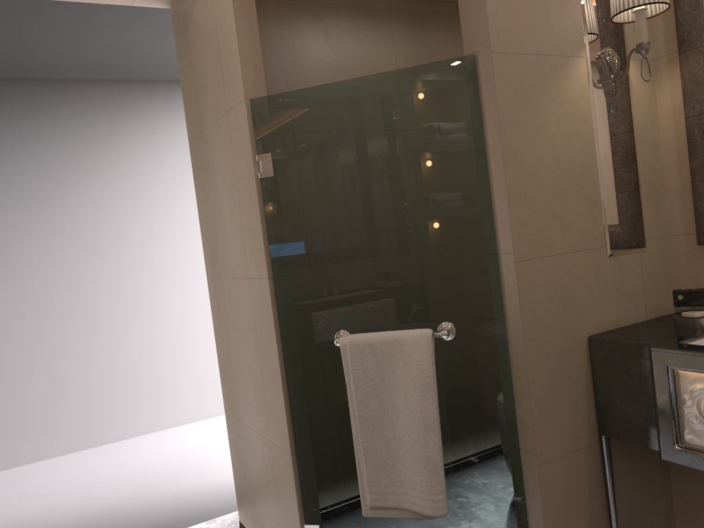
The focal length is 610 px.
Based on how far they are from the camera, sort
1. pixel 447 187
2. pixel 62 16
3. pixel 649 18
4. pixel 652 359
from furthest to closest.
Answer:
pixel 447 187
pixel 62 16
pixel 649 18
pixel 652 359

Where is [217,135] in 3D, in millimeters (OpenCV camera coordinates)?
(-538, -513, 2440)

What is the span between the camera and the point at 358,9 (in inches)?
122

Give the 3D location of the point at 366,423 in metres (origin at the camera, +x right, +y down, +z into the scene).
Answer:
(0.05, 0.53, 2.01)

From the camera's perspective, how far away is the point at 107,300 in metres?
4.47

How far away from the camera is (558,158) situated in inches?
77.5

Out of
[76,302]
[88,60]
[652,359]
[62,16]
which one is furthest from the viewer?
[76,302]

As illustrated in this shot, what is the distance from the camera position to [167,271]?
468 centimetres

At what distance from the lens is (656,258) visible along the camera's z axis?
2197 millimetres

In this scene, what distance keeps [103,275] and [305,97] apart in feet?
7.97

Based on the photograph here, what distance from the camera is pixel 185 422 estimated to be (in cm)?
472

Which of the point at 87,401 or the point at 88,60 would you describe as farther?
the point at 87,401

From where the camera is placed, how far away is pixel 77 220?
4382 millimetres

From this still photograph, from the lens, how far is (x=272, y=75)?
9.38 feet

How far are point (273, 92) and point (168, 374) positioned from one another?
2657 mm

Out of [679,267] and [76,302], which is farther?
[76,302]

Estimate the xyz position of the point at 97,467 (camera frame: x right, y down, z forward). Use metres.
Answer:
(-1.66, 1.32, 3.96)

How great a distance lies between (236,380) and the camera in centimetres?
265

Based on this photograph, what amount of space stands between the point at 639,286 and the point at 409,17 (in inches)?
74.8

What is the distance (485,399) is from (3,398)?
139 inches

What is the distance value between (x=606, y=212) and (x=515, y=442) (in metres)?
2.46

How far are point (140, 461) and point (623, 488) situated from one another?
3017mm

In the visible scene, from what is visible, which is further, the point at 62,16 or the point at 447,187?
the point at 447,187
